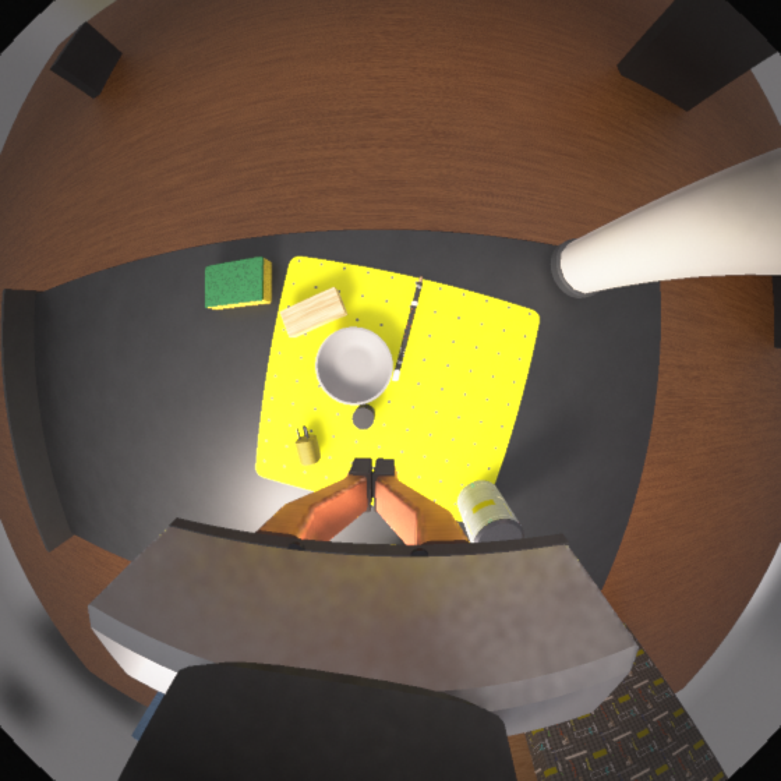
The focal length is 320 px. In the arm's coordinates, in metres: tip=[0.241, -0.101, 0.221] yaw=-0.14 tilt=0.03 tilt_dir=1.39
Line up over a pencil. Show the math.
Pencil: at (407, 329)
Where the gripper would land: (388, 388)
Offset right in the picture ≈ 0.025 m
Offset up in the picture ≈ 0.080 m
Picture right, in the arm's axes = (cos(yaw), sin(yaw)) = (cos(-0.14), sin(-0.14)) = (0.990, -0.140)
Picture up, in the arm's axes = (-sin(yaw), cos(yaw)) = (0.140, 0.990)
Move = offset right * picture right + offset up * picture up = 0.025 * (0.990, -0.140) + 0.080 * (0.140, 0.990) = (0.036, 0.076) m
Goal = tip + move = (0.241, -0.101) + (0.036, 0.076) = (0.277, -0.025) m
Length of the move = sqrt(0.036^2 + 0.076^2) = 0.084 m
Already lined up (within 0.02 m)? 0.084 >= 0.02, so no
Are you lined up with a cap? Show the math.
Cap: at (363, 417)
Where the gripper would land: (388, 388)
Offset right in the picture ≈ -0.032 m
Offset up in the picture ≈ -0.034 m
Picture right, in the arm's axes = (cos(yaw), sin(yaw)) = (cos(-0.14), sin(-0.14)) = (0.990, -0.140)
Picture up, in the arm's axes = (-sin(yaw), cos(yaw)) = (0.140, 0.990)
Move = offset right * picture right + offset up * picture up = -0.032 * (0.990, -0.140) + (-0.034) * (0.140, 0.990) = (-0.036, -0.029) m
Goal = tip + move = (0.241, -0.101) + (-0.036, -0.029) = (0.205, -0.130) m
Length of the move = sqrt((-0.036)^2 + (-0.029)^2) = 0.046 m
Lined up (within 0.02 m)? 0.046 >= 0.02, so no
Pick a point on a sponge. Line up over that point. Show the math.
Sponge: at (239, 283)
Where the gripper would land: (388, 388)
Offset right in the picture ≈ -0.205 m
Offset up in the picture ≈ 0.148 m
Picture right, in the arm's axes = (cos(yaw), sin(yaw)) = (cos(-0.14), sin(-0.14)) = (0.990, -0.140)
Picture up, in the arm's axes = (-sin(yaw), cos(yaw)) = (0.140, 0.990)
Move = offset right * picture right + offset up * picture up = -0.205 * (0.990, -0.140) + 0.148 * (0.140, 0.990) = (-0.182, 0.175) m
Goal = tip + move = (0.241, -0.101) + (-0.182, 0.175) = (0.059, 0.074) m
Length of the move = sqrt((-0.182)^2 + 0.175^2) = 0.252 m
Already lined up (within 0.02 m)? 0.252 >= 0.02, so no
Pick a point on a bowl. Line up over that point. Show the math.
Bowl: at (353, 366)
Where the gripper would land: (388, 388)
Offset right in the picture ≈ -0.048 m
Offset up in the picture ≈ 0.032 m
Picture right, in the arm's axes = (cos(yaw), sin(yaw)) = (cos(-0.14), sin(-0.14)) = (0.990, -0.140)
Picture up, in the arm's axes = (-sin(yaw), cos(yaw)) = (0.140, 0.990)
Move = offset right * picture right + offset up * picture up = -0.048 * (0.990, -0.140) + 0.032 * (0.140, 0.990) = (-0.043, 0.038) m
Goal = tip + move = (0.241, -0.101) + (-0.043, 0.038) = (0.198, -0.063) m
Length of the move = sqrt((-0.043)^2 + 0.038^2) = 0.057 m
Already lined up (within 0.02 m)? 0.057 >= 0.02, so no
